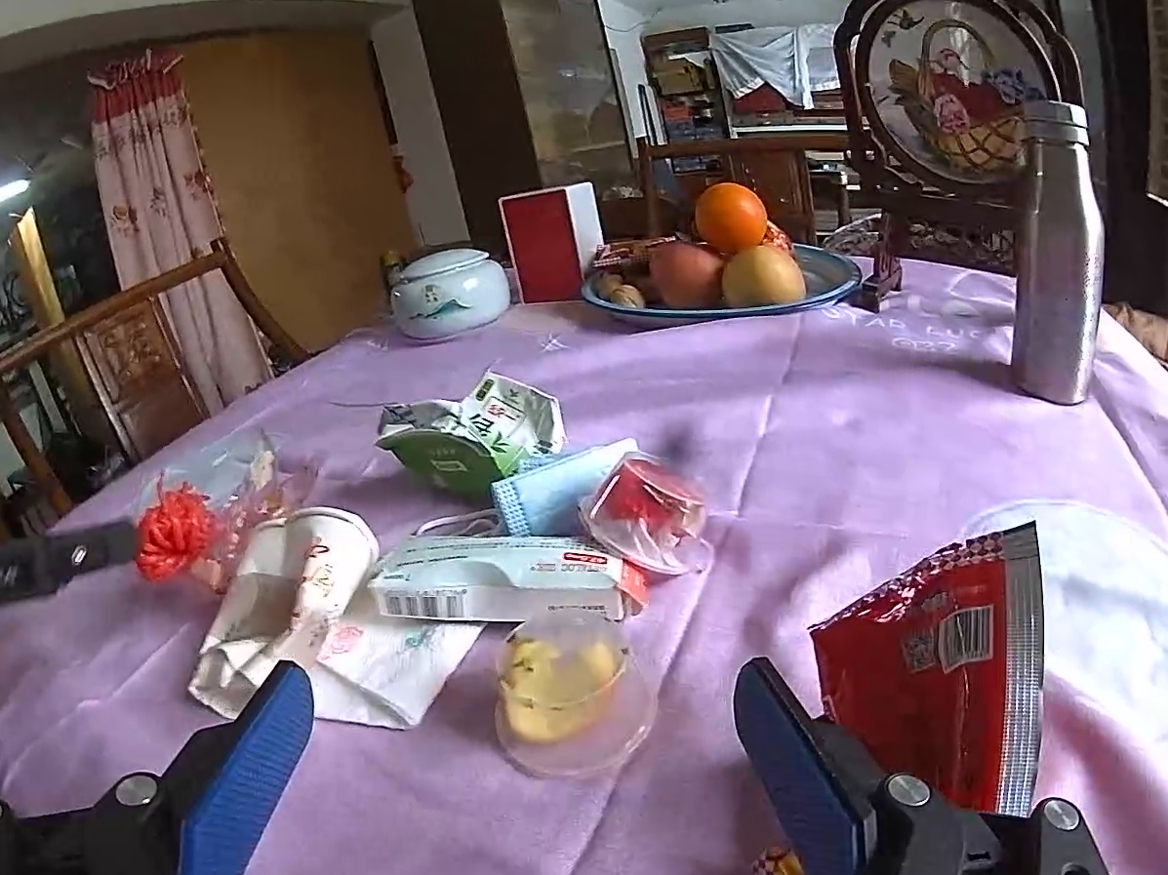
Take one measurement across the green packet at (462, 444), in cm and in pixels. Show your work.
Physical span ≈ 9.6 cm
Edge pixels: (403, 464), (560, 412)
Span in pixels = √((560 − 403)² + (464 − 412)²) = 165 px
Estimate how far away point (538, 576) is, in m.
0.232
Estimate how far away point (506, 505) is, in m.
0.275
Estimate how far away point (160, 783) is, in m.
0.073
